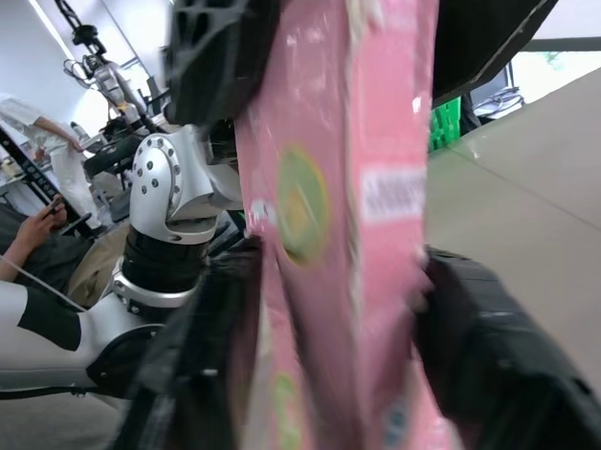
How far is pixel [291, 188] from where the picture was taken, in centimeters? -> 7.8
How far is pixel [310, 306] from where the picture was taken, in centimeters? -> 7.7
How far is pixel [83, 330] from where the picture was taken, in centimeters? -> 26.9
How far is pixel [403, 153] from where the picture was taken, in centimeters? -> 6.2
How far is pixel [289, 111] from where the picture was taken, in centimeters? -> 7.5
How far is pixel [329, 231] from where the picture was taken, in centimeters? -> 6.6
